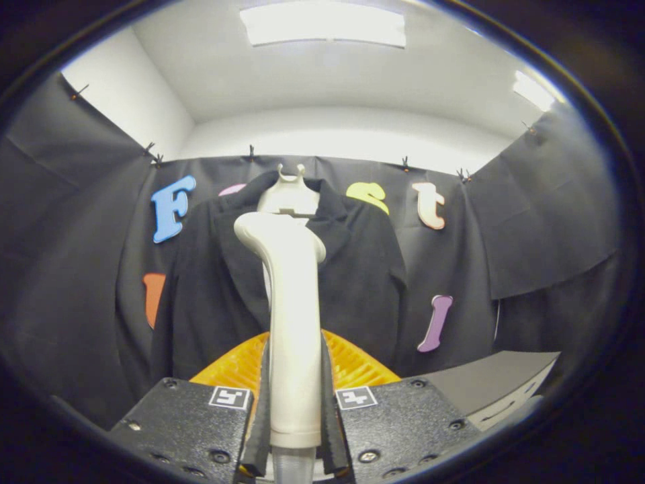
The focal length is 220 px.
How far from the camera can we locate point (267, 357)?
0.10 m

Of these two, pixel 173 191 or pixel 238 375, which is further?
pixel 173 191

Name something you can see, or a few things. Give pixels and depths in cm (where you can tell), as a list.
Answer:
- dark jacket (361, 275)
- pale hanger stand (289, 191)
- cream garment steamer (291, 323): 10.8 cm

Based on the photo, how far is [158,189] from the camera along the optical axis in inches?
24.72

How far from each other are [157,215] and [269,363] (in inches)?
29.01

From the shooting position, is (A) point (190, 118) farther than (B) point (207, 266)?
Yes

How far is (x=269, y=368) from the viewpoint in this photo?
8.8 cm

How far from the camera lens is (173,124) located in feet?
3.68

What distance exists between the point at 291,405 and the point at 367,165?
3.212 feet

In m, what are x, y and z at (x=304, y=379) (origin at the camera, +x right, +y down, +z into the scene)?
(-0.007, 0.076, 0.084)

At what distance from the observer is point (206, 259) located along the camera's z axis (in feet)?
0.93

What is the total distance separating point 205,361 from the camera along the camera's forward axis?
0.22 m

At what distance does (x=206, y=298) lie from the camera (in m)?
0.26

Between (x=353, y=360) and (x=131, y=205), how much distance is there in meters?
0.86

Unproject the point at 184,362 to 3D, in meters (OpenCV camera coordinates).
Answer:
(-0.192, 0.201, 0.214)

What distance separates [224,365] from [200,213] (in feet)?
1.03

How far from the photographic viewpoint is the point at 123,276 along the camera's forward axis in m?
0.44

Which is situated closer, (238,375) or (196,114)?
(238,375)
